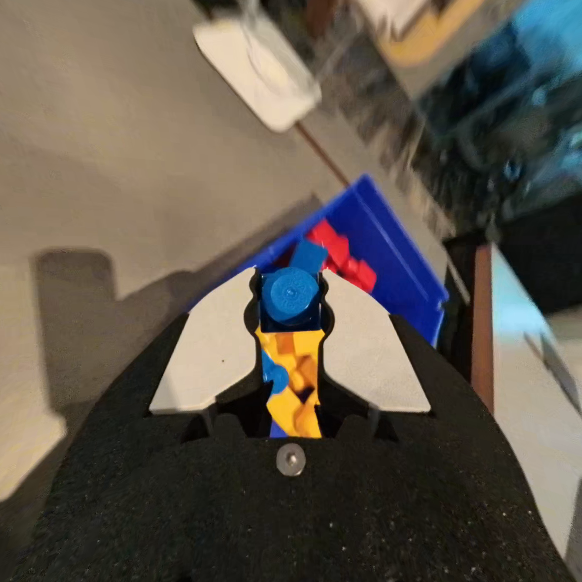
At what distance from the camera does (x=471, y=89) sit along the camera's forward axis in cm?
282.8

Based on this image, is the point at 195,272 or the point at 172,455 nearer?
the point at 172,455

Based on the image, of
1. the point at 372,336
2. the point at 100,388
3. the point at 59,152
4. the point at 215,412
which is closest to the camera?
the point at 215,412

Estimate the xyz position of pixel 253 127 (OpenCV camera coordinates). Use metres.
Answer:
(-0.056, -0.244, 0.366)

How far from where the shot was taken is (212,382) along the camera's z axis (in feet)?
0.222

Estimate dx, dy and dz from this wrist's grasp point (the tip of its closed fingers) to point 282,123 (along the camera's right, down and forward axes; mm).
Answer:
(-15, -264, 257)

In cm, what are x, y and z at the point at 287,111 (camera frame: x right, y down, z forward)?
(-0.6, -30.6, 41.6)

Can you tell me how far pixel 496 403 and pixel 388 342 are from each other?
0.431 m

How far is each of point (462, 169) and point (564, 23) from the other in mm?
1408

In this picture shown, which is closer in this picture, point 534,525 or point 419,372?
point 534,525

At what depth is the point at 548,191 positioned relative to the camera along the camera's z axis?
2.574m

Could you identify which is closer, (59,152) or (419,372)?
(419,372)

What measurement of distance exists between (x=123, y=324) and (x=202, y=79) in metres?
0.342

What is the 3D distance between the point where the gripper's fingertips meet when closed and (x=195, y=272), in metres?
0.152

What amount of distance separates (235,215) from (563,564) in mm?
320

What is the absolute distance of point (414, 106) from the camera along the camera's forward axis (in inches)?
120.80

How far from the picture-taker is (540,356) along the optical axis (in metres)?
0.576

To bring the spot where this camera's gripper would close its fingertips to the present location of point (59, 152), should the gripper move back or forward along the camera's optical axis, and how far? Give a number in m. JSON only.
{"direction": "forward", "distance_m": 0.073}

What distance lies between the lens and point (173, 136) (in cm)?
28.5

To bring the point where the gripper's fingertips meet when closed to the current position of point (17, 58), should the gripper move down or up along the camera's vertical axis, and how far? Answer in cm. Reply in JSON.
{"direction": "up", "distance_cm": 19.6}

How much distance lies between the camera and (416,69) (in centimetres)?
281.5

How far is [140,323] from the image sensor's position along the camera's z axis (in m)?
0.217

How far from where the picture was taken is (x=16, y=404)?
6.46 inches

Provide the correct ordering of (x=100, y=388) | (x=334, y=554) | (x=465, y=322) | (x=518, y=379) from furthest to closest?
1. (x=465, y=322)
2. (x=518, y=379)
3. (x=100, y=388)
4. (x=334, y=554)

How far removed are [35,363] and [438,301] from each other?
43.2 centimetres

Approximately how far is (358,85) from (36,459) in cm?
302.1

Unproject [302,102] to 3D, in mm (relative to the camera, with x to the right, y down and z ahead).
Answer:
(22, -347, 450)
